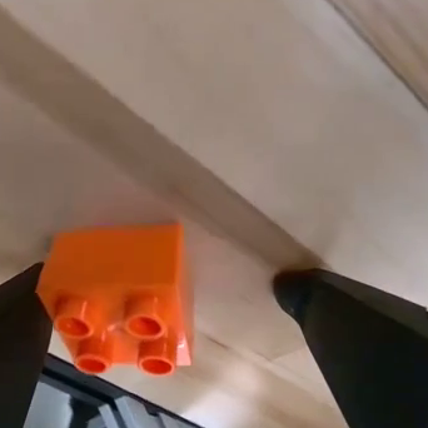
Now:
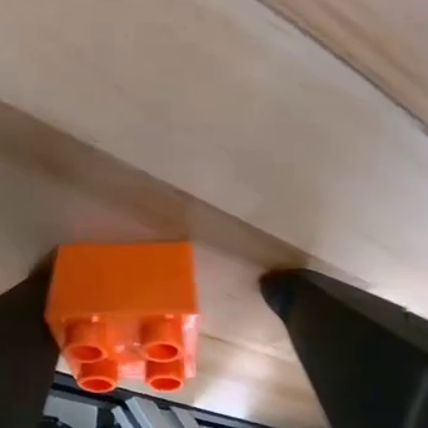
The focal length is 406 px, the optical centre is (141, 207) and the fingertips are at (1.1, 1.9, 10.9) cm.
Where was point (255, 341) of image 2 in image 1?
[259, 353]
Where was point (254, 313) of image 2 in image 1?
[263, 321]
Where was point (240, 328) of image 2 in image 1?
[247, 337]
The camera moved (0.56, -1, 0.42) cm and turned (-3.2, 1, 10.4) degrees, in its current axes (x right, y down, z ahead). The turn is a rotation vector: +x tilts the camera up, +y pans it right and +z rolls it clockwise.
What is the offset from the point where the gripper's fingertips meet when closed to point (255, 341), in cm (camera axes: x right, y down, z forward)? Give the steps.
Match in image 1: (259, 353)
Lens distortion: small
Corrected for the turn = (259, 353) rotated by (3.2, -1, -10.4) degrees = (271, 305)
Parallax in y = 305 - 341 = -36 px
Pixels from centre = 305 - 207 = 98 px
Depth = (focal length * move down - pixels from centre * move ahead) / parallax = (406 * (-1) - 98 * 0.42) / (-36) = (-406 - 41.16) / (-36) = -447.16 / (-36) = 12.4 cm
Right of the camera = (x - centre x) * depth / focal length = (255 - 141) * 12.4 / 406 = 3.5 cm
Down from the camera = (y - centre y) * depth / focal length = (341 - 207) * 12.4 / 406 = 4.1 cm
From the fingertips = (right, down, depth) - fingertips = (3.5, 4.1, 12.4) - (1.1, 1.9, 10.9) = (2.4, 2.2, 1.5) cm
Is that point where the fingertips would close? no
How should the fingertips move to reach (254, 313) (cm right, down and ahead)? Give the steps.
Match in image 1: (263, 321)
Lens distortion: small
Corrected for the turn = (263, 321) rotated by (3.2, -1, -10.4) degrees = (270, 274)
Parallax in y = 274 - 313 = -39 px
Pixels from centre = 274 - 207 = 67 px
Depth = (focal length * move down - pixels from centre * move ahead) / parallax = (406 * (-1) - 67 * 0.42) / (-39) = (-406 - 28.14) / (-39) = -434.14 / (-39) = 11.1 cm
Right of the camera = (x - centre x) * depth / focal length = (254 - 141) * 11.1 / 406 = 3.1 cm
Down from the camera = (y - centre y) * depth / focal length = (313 - 207) * 11.1 / 406 = 2.9 cm
From the fingertips = (right, down, depth) - fingertips = (3.1, 2.9, 11.1) - (1.1, 1.9, 10.9) = (2.0, 1.0, 0.2) cm
Is that point where the fingertips would close? maybe
